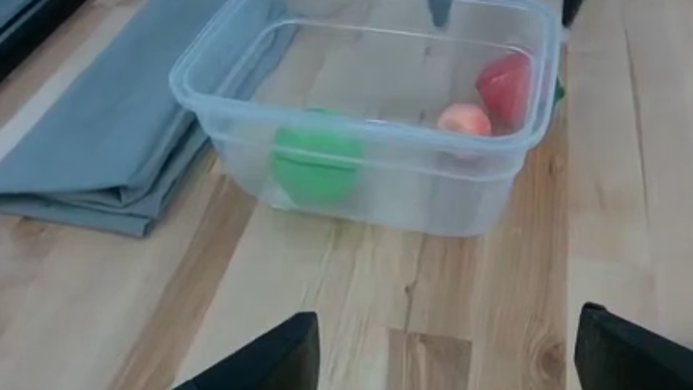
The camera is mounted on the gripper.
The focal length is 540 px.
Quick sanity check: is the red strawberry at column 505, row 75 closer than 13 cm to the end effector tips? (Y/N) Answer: N.
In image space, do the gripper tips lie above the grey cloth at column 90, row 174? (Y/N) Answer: N.
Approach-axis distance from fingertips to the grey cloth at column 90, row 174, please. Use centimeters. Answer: 19.6 cm.
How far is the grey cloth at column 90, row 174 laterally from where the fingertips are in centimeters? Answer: Left: 17.9 cm.
